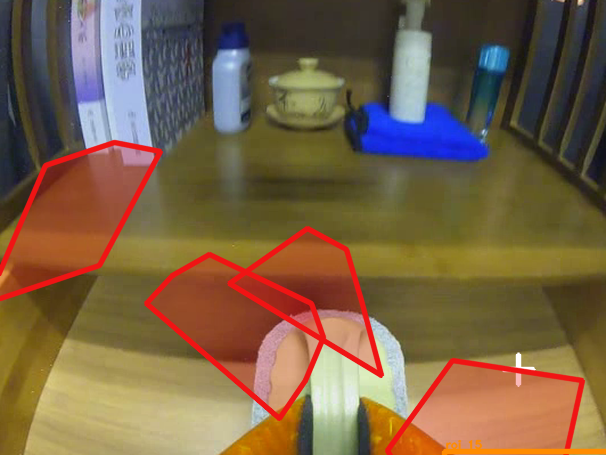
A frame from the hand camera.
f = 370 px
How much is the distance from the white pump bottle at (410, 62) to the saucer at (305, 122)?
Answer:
Measured in 3D, the distance from the white pump bottle at (410, 62) to the saucer at (305, 122) is 141 mm.
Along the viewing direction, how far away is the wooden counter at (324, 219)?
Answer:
From where the picture was taken, the wooden counter at (324, 219) is about 258 mm away.
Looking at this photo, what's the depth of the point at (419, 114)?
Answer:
Measured from the camera, the point at (419, 114) is 396 mm away.
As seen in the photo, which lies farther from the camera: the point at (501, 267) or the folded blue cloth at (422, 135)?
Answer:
For the point at (501, 267) versus the folded blue cloth at (422, 135), the deeper object is the folded blue cloth at (422, 135).
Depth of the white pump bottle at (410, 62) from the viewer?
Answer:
The photo places the white pump bottle at (410, 62) at a depth of 362 mm.
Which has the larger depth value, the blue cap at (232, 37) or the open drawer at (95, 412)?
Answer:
Seen from the camera, of the blue cap at (232, 37) and the open drawer at (95, 412) the further one is the blue cap.
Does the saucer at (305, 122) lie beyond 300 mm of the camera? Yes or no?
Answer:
yes
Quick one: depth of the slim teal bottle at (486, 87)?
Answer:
Seen from the camera, the slim teal bottle at (486, 87) lies at a depth of 364 mm.
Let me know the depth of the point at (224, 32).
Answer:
The point at (224, 32) appears at a camera distance of 318 mm.
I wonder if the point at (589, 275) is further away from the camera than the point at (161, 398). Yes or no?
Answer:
no
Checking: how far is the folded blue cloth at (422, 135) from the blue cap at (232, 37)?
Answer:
Measured in 3D, the distance from the folded blue cloth at (422, 135) to the blue cap at (232, 37) is 222 mm.
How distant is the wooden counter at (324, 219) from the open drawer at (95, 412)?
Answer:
The open drawer at (95, 412) and the wooden counter at (324, 219) sit about 254 mm from each other.
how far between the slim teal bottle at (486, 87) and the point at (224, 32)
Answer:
The Euclidean distance from the slim teal bottle at (486, 87) to the point at (224, 32) measures 293 mm.
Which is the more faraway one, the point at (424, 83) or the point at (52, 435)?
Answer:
Measured from the camera, the farther of the point at (424, 83) and the point at (52, 435) is the point at (424, 83).
